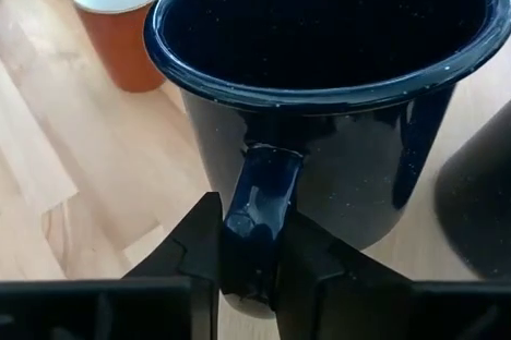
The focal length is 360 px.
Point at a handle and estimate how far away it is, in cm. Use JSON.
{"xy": [256, 216], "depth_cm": 8.7}
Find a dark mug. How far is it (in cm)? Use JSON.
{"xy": [317, 44], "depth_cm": 16.2}
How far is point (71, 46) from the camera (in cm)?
46.8
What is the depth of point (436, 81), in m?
0.080
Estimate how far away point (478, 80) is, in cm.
22.8
